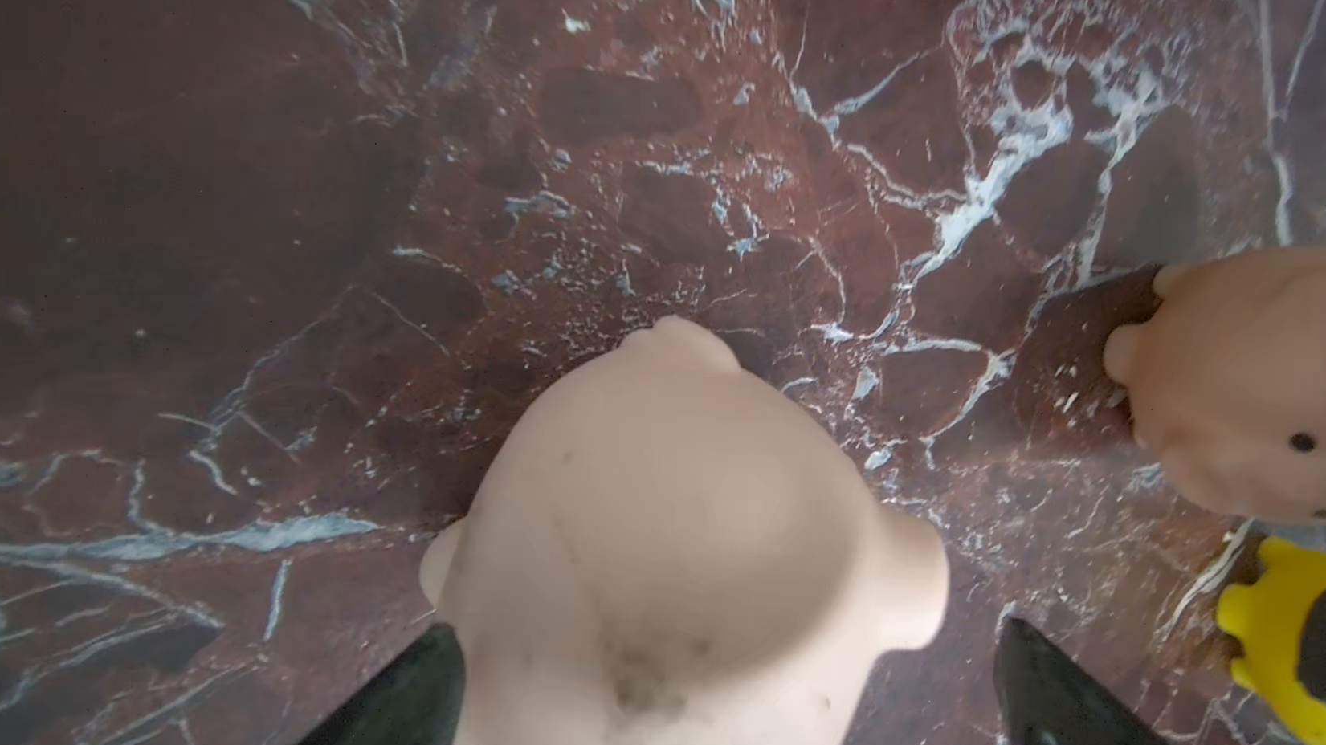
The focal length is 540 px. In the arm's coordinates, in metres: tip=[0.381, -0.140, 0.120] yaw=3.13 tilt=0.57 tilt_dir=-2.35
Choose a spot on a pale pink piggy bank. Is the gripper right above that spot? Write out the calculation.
Pale pink piggy bank: pixel (1293, 371)
Going straight down, the gripper lands at: (609, 475)
Gap right in the picture ~ 0.244 m
Gap up in the picture ~ 0.030 m
Picture right, in the arm's axes = (cos(yaw), sin(yaw)) = (cos(3.13), sin(3.13)) = (-1.000, 0.012)
Picture up, in the arm's axes = (-sin(yaw), cos(yaw)) = (-0.012, -1.000)
Move = gap right * picture right + gap up * picture up = 0.244 * (-1.000, 0.012) + 0.030 * (-0.012, -1.000) = (-0.244, -0.027) m
New position = tip + move = (0.381, -0.140) + (-0.244, -0.027) = (0.137, -0.167) m
Distance to move = sqrt((-0.244)**2 + (-0.027)**2) = 0.245 m
Lined up (within 0.02 m)? 0.245 >= 0.02, so no
